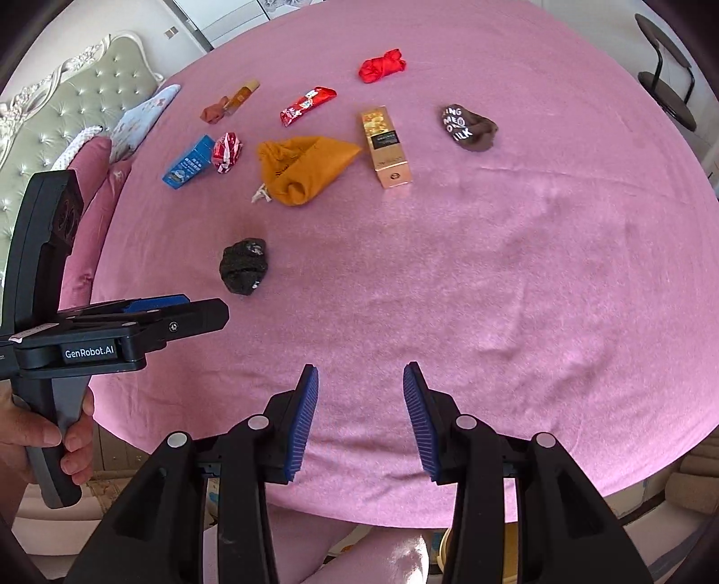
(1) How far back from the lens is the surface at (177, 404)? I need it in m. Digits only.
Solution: 0.312
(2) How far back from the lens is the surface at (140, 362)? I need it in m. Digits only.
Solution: 0.089
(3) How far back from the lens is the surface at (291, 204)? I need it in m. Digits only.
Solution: 0.331
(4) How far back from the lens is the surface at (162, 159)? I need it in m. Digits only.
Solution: 0.580
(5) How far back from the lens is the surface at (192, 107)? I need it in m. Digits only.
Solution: 0.641
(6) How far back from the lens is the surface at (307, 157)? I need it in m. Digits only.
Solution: 0.301
